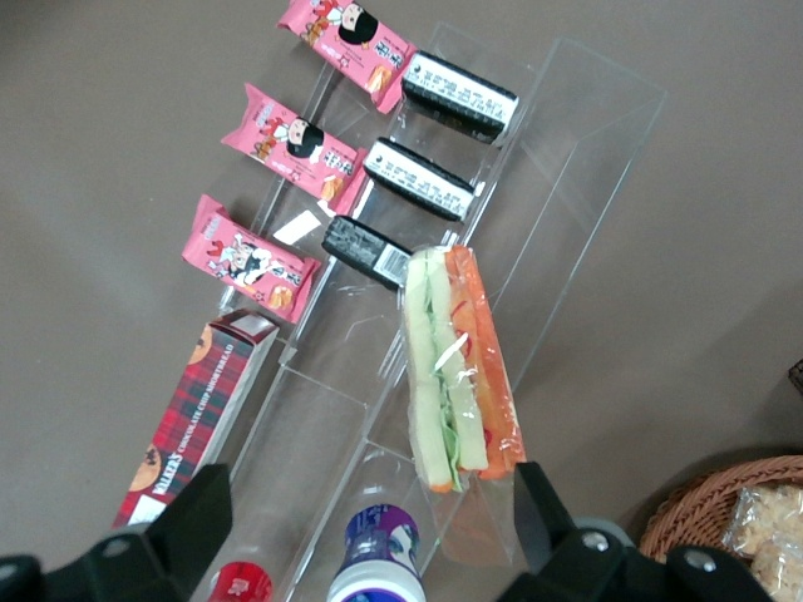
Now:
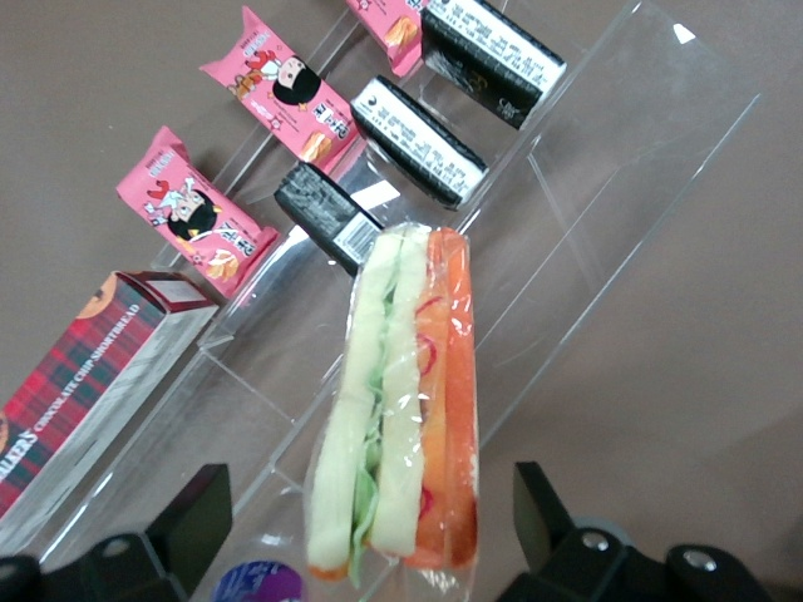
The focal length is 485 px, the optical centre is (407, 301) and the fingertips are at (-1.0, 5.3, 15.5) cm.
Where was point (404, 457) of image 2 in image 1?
[468, 413]
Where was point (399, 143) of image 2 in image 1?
[406, 186]
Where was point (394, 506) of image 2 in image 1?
[469, 442]
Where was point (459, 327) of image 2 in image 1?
[482, 319]
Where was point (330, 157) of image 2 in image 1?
[343, 191]
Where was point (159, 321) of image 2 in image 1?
[250, 353]
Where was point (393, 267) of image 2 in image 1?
[425, 285]
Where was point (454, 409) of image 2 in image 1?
[491, 376]
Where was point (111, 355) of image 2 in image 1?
[220, 386]
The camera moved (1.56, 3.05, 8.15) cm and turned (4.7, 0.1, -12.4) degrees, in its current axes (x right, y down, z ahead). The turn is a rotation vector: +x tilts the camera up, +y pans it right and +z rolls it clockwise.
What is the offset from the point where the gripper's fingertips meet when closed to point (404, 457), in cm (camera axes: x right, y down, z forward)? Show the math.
Same point in image 1: (468, 413)
Lens distortion: small
Without the rotation = (468, 413) rotated by (-4.7, -0.1, 12.4) degrees = (438, 466)
Shift in x = 438 - 404 = 34 px
Pixels from centre = 438 - 407 = 31 px
Depth = (focal length · move right - pixels from centre · move ahead) / shift = (485 · 1.56 - 31 · 8.15) / 34 = (756.6 - 252.65) / 34 = 503.95 / 34 = 14.8 cm
Right of the camera = (x - centre x) · depth / focal length = (404 - 407) · 14.8 / 485 = -0.1 cm
Down from the camera = (y - centre y) · depth / focal length = (457 - 301) · 14.8 / 485 = 4.8 cm
From the fingertips = (right, down, depth) - fingertips = (-0.1, 4.8, 14.8) - (-1.0, 5.3, 15.5) = (0.9, -0.5, -0.7) cm
Between the fingers? yes
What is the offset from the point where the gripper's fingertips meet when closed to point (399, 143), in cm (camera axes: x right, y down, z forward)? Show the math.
Same point in image 1: (406, 186)
Lens distortion: small
Without the rotation = (406, 186) rotated by (-4.7, -0.1, 12.4) degrees = (425, 229)
Shift in y = 229 - 143 = 86 px
Pixels from centre = 229 - 301 = -72 px
Depth = (focal length · move down - pixels from centre · move ahead) / shift = (485 · 3.05 - (-72) · 8.15) / 86 = (1479.25 - (-586.8)) / 86 = 2066.05 / 86 = 24.0 cm
Right of the camera = (x - centre x) · depth / focal length = (399 - 407) · 24.0 / 485 = -0.4 cm
Down from the camera = (y - centre y) · depth / focal length = (143 - 301) · 24.0 / 485 = -7.8 cm
From the fingertips = (right, down, depth) - fingertips = (-0.4, -7.8, 24.0) - (-1.0, 5.3, 15.5) = (0.6, -13.1, 8.5) cm
Between the fingers? no
